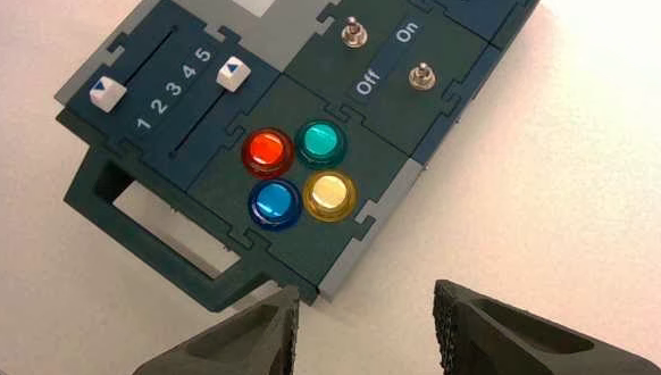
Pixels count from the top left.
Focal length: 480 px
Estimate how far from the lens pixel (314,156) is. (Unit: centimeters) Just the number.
29.4

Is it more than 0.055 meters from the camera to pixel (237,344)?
Yes

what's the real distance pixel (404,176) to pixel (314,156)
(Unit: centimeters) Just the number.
5.7

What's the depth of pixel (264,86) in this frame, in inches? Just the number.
12.4

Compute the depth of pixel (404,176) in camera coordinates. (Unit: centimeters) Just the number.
29.8

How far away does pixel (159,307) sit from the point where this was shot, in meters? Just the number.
0.354

